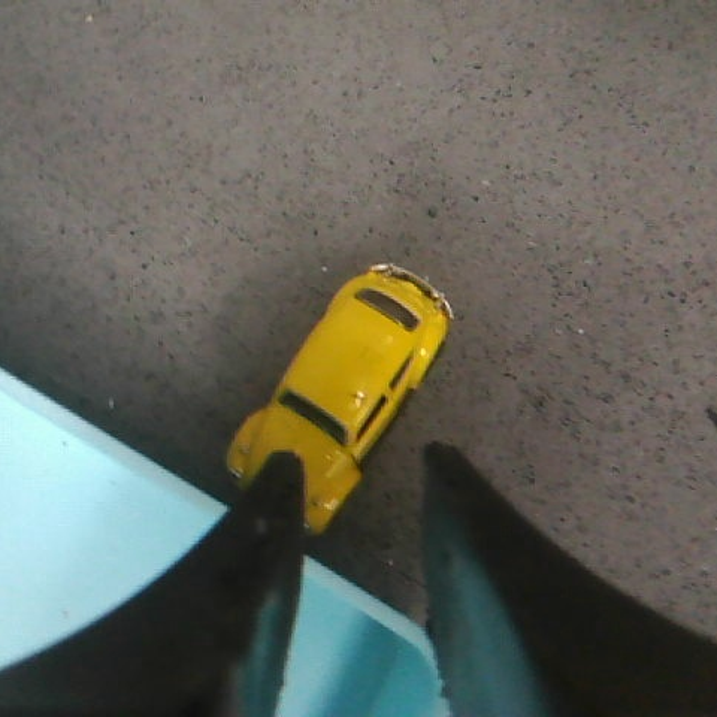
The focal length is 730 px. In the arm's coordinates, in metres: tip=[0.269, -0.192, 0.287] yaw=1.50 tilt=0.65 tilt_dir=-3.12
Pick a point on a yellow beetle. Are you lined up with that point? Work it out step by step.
Yellow beetle: at (375, 342)
Spot straight below the gripper: (370, 546)
Gap right in the picture ≈ 0.000 m
Gap up in the picture ≈ 0.069 m
Picture right, in the arm's axes = (cos(yaw), sin(yaw)) = (cos(1.50), sin(1.50)) = (0.071, 0.997)
Picture up, in the arm's axes = (-sin(yaw), cos(yaw)) = (-0.997, 0.071)
Move = gap right × picture right + gap up × picture up = 0.000 × (0.071, 0.997) + 0.069 × (-0.997, 0.071) = (-0.069, 0.005) m
Target = tip + move = (0.269, -0.192) + (-0.069, 0.005) = (0.200, -0.187) m
Distance to move = √((-0.069)² + 0.005²) = 0.069 m
Lined up (within 0.02 m)? 0.069 ≥ 0.02, so no
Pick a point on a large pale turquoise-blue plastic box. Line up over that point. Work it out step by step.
Large pale turquoise-blue plastic box: at (23, 522)
Spot straight below the gripper: (370, 546)
Gap right in the picture ≈ -0.131 m
Gap up in the picture ≈ 0.006 m
Picture right, in the arm's axes = (cos(yaw), sin(yaw)) = (cos(1.50), sin(1.50)) = (0.071, 0.997)
Picture up, in the arm's axes = (-sin(yaw), cos(yaw)) = (-0.997, 0.071)
Move = gap right × picture right + gap up × picture up = -0.131 × (0.071, 0.997) + 0.006 × (-0.997, 0.071) = (-0.015, -0.130) m
Target = tip + move = (0.269, -0.192) + (-0.015, -0.130) = (0.254, -0.322) m
Distance to move = √((-0.015)² + (-0.130)²) = 0.131 m
Lined up already (within 0.02 m)? 0.131 ≥ 0.02, so no
